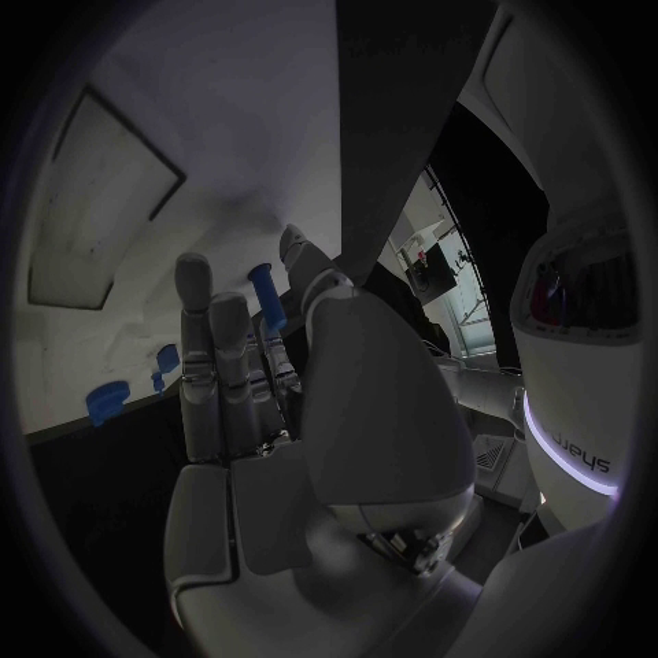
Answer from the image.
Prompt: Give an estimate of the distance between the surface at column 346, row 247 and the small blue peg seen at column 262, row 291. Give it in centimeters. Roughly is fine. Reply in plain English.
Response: Straight-line distance, the surface at column 346, row 247 to the small blue peg seen at column 262, row 291: 14 centimeters.

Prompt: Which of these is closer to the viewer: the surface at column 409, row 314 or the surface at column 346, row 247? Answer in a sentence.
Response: Comparing how far the surface at column 409, row 314 and the surface at column 346, row 247 are from the camera, the nearer is the surface at column 346, row 247.

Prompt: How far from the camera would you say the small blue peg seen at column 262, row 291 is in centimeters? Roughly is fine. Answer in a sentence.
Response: In camera coordinates, the small blue peg seen at column 262, row 291 has a depth of 13 centimeters.

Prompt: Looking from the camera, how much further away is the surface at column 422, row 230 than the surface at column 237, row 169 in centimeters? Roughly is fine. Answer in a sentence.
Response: Depth-wise, the surface at column 422, row 230 exceeds the surface at column 237, row 169 by 117 centimeters.

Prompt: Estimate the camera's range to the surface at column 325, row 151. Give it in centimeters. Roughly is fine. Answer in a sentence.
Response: Relative to the camera, the surface at column 325, row 151 sits at a depth of 8 centimeters.

